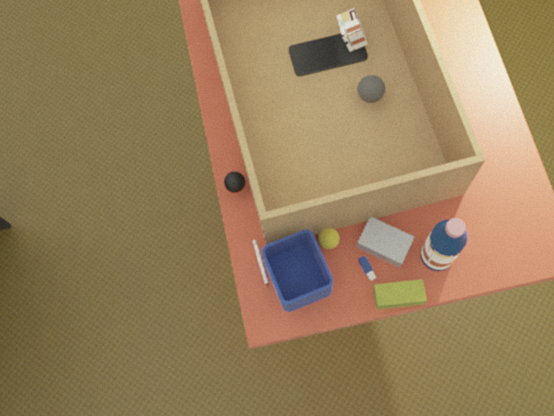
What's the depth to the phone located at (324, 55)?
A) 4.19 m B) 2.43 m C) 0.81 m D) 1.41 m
D) 1.41 m
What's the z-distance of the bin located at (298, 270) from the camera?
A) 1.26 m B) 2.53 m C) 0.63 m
A) 1.26 m
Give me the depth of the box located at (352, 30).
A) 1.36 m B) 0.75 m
A) 1.36 m
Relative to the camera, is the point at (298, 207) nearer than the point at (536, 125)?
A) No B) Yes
B) Yes
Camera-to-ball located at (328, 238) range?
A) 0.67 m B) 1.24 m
B) 1.24 m
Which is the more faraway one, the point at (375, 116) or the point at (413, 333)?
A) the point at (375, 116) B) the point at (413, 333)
B) the point at (413, 333)
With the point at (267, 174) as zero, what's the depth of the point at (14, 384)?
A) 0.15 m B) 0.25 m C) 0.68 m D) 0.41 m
C) 0.68 m
